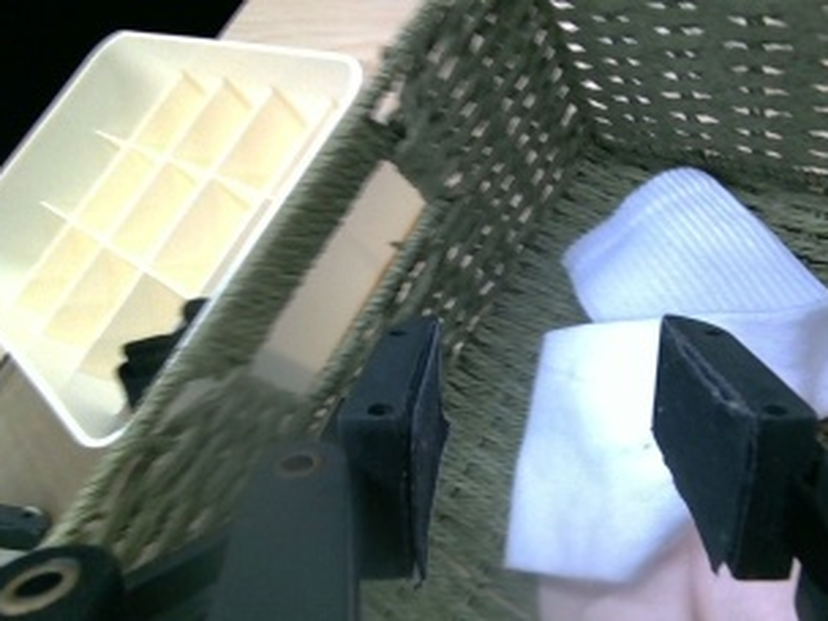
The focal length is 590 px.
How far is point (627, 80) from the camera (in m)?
0.231
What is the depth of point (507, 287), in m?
0.261
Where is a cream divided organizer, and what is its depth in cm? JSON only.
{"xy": [118, 216], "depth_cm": 37.4}
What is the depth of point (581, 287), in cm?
22.2
